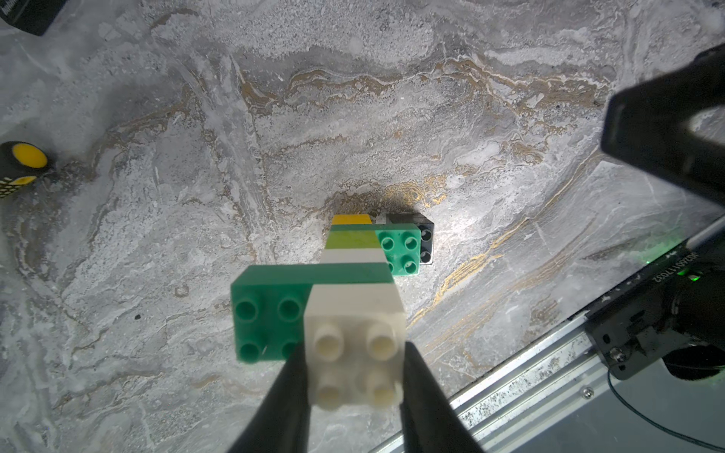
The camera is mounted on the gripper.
sensor-to-spot at [200, 369] distance: 24.9 cm.
the giraffe at [354, 313] depth estimate: 7.8 cm.
measured depth of the spot at [574, 70]: 21.2 cm.
